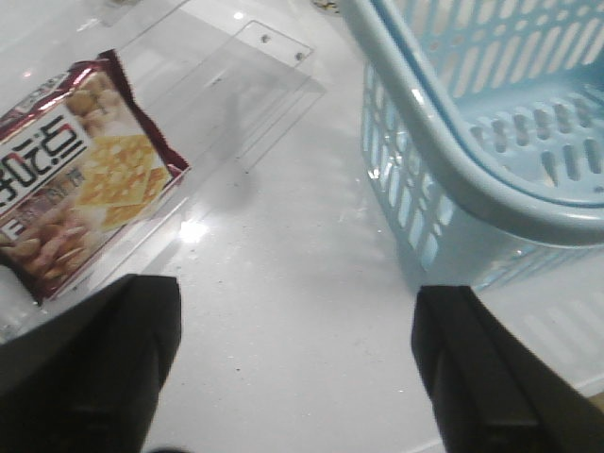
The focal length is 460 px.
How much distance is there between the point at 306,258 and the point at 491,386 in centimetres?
29.8

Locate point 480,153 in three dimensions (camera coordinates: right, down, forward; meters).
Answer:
(0.074, -0.022, 0.194)

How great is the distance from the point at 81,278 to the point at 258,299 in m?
0.135

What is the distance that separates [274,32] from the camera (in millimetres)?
518

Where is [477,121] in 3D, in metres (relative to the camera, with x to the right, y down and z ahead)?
(0.163, -0.079, 0.436)

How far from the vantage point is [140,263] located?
0.371 meters

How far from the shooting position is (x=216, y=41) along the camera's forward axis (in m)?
0.513

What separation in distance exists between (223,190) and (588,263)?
0.994 feet

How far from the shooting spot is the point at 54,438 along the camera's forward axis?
2.80 inches

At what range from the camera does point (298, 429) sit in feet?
1.009

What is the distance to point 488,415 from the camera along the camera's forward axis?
70mm

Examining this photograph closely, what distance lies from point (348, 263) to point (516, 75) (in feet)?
0.772

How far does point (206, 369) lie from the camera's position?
0.328 metres

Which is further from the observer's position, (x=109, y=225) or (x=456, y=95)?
(x=456, y=95)

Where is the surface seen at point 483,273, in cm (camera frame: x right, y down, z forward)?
(11.1, 4.2, 28.6)

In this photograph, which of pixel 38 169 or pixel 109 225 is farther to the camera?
pixel 109 225

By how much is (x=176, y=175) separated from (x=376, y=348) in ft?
0.695

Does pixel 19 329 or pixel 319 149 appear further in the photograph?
pixel 319 149

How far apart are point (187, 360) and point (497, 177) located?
248 millimetres

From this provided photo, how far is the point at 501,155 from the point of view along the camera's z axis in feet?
1.358

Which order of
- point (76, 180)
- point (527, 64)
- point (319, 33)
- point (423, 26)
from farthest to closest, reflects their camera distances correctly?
point (319, 33), point (527, 64), point (423, 26), point (76, 180)

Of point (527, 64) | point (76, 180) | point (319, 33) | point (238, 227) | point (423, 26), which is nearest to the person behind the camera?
point (76, 180)

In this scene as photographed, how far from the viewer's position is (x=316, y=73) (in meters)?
0.484
